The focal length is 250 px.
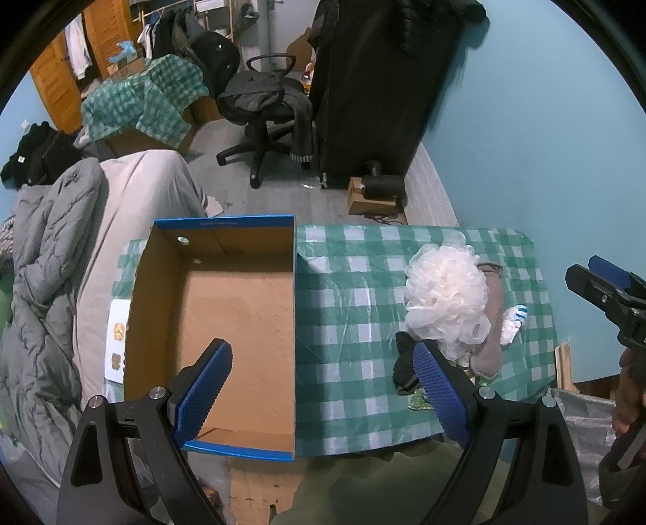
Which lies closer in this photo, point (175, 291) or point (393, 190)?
point (175, 291)

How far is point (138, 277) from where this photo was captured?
0.916 feet

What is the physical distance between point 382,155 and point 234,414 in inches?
48.53

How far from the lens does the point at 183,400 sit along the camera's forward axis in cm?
6.6

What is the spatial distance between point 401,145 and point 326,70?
51.3cm

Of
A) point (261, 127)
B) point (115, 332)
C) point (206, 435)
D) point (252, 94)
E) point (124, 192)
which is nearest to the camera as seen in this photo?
point (206, 435)

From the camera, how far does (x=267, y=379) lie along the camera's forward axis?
343mm

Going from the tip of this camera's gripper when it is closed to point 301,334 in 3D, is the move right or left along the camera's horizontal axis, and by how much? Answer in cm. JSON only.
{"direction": "left", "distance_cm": 3.1}

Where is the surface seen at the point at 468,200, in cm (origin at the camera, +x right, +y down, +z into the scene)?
(53.0, -26.1, 75.3)

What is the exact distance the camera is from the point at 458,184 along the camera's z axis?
31.70 inches

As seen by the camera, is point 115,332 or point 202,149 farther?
point 202,149

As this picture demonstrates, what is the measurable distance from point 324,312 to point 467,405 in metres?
0.332

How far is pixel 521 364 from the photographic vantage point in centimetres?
36.2

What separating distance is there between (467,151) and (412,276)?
682 millimetres

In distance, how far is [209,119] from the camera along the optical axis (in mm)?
1627

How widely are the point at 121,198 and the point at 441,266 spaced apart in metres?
1.136

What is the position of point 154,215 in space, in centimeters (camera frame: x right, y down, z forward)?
(-66.9, -23.0, 80.7)

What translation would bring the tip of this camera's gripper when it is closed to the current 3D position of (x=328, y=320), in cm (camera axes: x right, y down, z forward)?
(1.1, 4.1, 25.7)

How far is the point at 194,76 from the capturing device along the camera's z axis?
117.6 cm

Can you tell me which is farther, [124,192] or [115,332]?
[124,192]

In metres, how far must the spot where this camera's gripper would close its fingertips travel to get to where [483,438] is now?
0.096

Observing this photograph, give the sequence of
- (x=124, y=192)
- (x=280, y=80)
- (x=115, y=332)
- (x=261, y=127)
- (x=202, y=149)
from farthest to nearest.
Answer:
(x=202, y=149) > (x=261, y=127) > (x=280, y=80) > (x=124, y=192) > (x=115, y=332)

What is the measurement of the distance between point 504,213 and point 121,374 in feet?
3.326

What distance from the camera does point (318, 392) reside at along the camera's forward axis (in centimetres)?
34.2

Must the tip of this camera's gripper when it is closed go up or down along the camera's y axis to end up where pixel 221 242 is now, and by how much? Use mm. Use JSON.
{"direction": "up", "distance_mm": 84}

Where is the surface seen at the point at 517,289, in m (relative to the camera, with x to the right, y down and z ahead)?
(0.442, 0.038, 0.430)

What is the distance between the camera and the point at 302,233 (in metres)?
0.443
